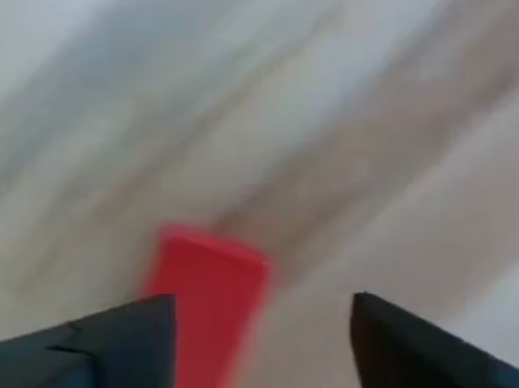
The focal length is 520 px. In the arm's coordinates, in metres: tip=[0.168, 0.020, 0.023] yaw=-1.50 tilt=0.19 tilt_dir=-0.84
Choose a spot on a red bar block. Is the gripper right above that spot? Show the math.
Red bar block: at (213, 270)
Going straight down, the gripper lands at: (236, 274)
Offset right in the image ≈ -0.007 m
Offset up in the image ≈ 0.001 m
Image right, in the arm's axes = (cos(yaw), sin(yaw)) = (cos(-1.50), sin(-1.50)) = (0.071, -0.997)
Image up, in the arm's axes = (-sin(yaw), cos(yaw)) = (0.997, 0.071)
Move = offset right × image right + offset up × image up = -0.007 × (0.071, -0.997) + 0.001 × (0.997, 0.071) = (0.001, 0.007) m
New position = tip + move = (0.168, 0.020) + (0.001, 0.007) = (0.169, 0.027) m
Distance to move = √(0.001² + 0.007²) = 0.007 m
Lined up (within 0.02 m)? 0.007 < 0.02, so yes
